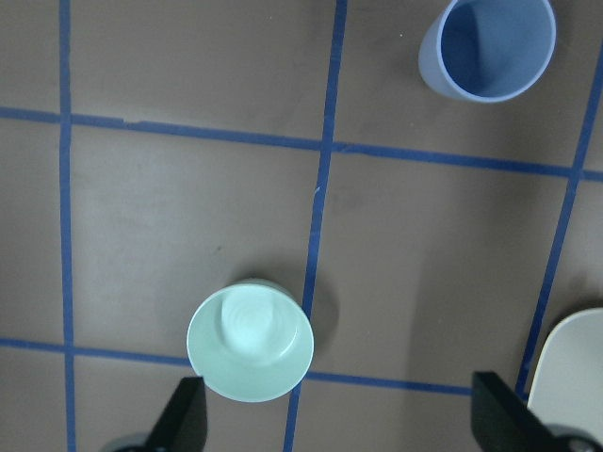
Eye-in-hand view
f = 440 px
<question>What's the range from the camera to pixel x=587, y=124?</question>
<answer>0.400 metres</answer>
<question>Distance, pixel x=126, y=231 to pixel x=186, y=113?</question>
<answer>0.131 metres</answer>
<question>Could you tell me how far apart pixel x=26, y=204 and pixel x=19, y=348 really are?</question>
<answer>0.160 metres</answer>
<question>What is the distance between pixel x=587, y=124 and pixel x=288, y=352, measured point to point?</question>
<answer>0.360 metres</answer>
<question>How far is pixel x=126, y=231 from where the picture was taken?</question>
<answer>0.430 metres</answer>
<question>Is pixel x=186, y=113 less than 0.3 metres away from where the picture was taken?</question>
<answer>No</answer>
